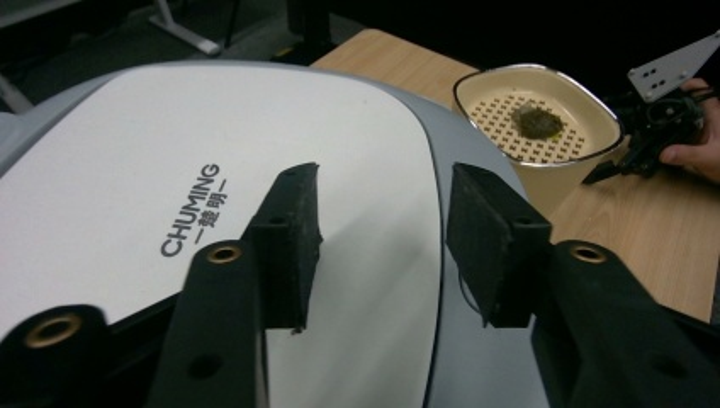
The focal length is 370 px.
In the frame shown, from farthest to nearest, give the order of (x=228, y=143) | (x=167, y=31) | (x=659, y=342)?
(x=167, y=31), (x=228, y=143), (x=659, y=342)

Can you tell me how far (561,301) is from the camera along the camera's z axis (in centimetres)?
6.7

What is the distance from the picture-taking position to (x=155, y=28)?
1.929m

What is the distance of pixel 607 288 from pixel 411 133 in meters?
0.101

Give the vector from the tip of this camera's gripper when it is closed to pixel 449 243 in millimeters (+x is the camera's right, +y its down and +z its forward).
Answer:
(16, 10, -4)

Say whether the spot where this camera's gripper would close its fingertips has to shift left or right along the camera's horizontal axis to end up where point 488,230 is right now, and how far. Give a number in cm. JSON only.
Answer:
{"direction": "right", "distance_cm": 1.9}

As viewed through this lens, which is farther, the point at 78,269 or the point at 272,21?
the point at 272,21

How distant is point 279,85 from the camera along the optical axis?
16.7 cm

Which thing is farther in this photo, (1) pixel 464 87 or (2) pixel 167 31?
(2) pixel 167 31

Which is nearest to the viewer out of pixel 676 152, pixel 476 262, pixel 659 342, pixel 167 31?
pixel 659 342

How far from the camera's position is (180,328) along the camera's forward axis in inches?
2.16

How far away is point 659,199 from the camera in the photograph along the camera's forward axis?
0.463 meters

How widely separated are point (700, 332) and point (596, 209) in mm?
452

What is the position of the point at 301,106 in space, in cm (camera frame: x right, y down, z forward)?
(-2.5, -4.2, 16.0)

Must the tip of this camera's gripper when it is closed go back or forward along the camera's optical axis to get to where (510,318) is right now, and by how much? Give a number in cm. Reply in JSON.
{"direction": "back", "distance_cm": 3.0}

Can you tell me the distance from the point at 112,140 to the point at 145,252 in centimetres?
5.7

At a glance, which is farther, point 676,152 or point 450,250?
point 676,152

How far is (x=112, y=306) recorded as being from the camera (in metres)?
0.093

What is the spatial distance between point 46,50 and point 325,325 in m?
2.321

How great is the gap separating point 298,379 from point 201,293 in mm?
46

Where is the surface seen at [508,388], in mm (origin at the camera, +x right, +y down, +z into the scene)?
(39, 48, 96)

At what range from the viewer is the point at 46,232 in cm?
11.7

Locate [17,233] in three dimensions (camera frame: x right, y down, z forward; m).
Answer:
(-0.109, 0.009, 0.116)

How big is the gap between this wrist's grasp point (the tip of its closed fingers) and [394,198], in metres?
0.021

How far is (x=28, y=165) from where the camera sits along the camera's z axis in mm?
133

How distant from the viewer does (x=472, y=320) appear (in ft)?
0.340

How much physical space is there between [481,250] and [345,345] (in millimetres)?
46
